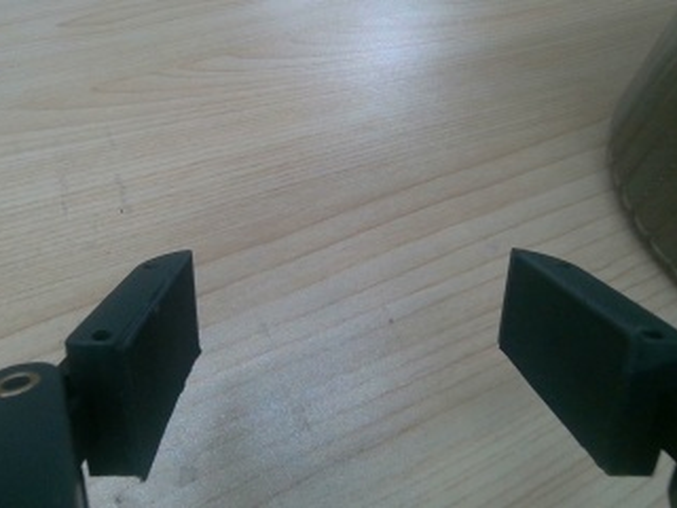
In this photo, of the spot at (295, 123) and the spot at (432, 322), the one closer to the camera is the spot at (432, 322).
The camera sees the spot at (180, 164) at a depth of 17.4 cm.
From the viewpoint of this photo, the spot at (11, 310) is 13.7 cm away.
Ranking the spot at (417, 288) and the spot at (348, 56) by depth, the farther comes out as the spot at (348, 56).
